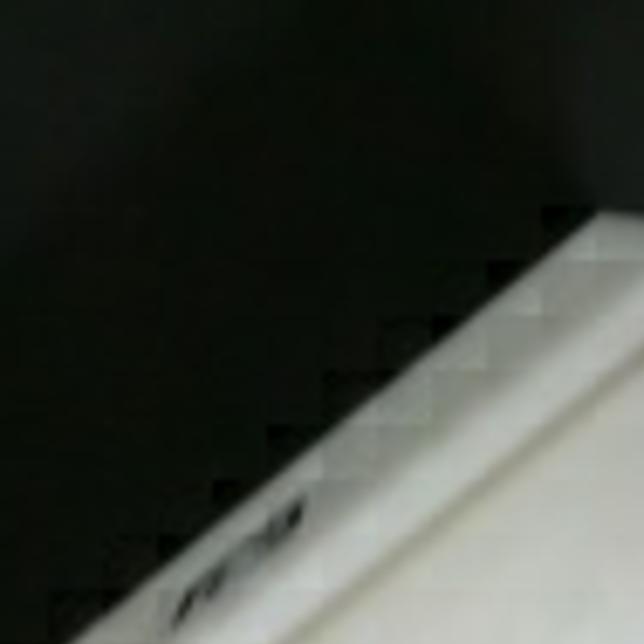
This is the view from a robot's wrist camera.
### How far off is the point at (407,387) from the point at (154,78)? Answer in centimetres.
5.1 centimetres

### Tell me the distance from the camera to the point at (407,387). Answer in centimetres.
17.0 centimetres

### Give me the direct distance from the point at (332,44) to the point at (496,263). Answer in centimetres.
3.4 centimetres

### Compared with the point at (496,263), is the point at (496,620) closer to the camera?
yes

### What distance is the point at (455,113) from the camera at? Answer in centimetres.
18.0 centimetres

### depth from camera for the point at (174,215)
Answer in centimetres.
18.2 centimetres

